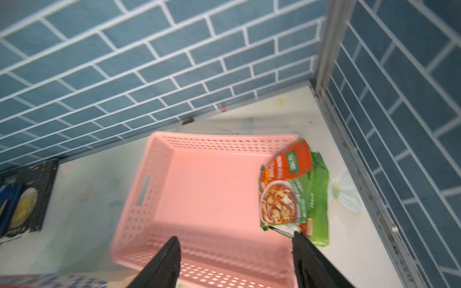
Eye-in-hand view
### left or right for the pink basket at column 204, row 189
Left, judging by the image.

### Tell me whether the jaws would still fall short of the pink basket at column 204, row 189 once pushed 50 cm along their axis.
no

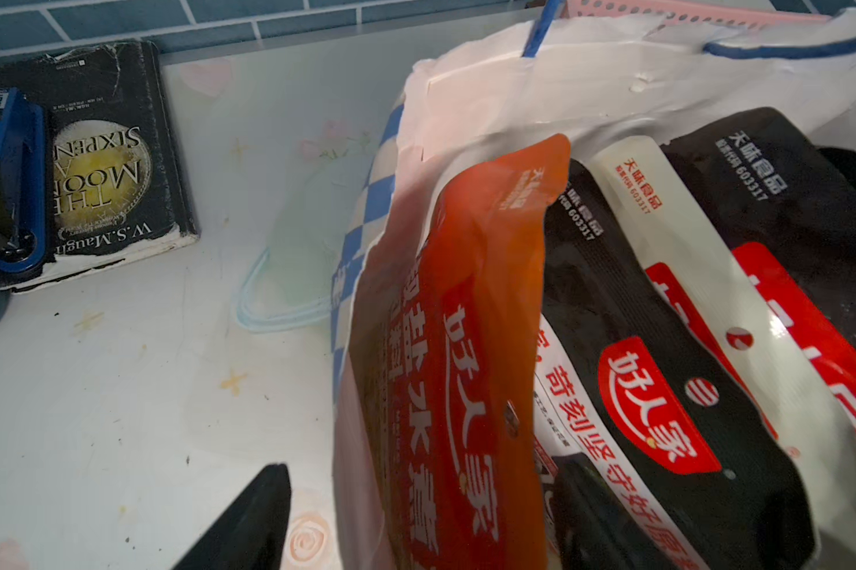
### left or right for the pale face mask at column 292, row 261
Left, judging by the image.

### Tell me whether the jaws would still fall short of the black book at column 101, row 148 once pushed 70 cm along their axis.
no

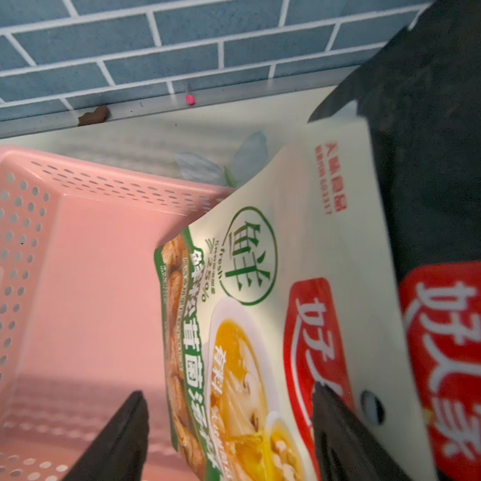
### left or right for the black packet at column 469, row 198
Right, judging by the image.

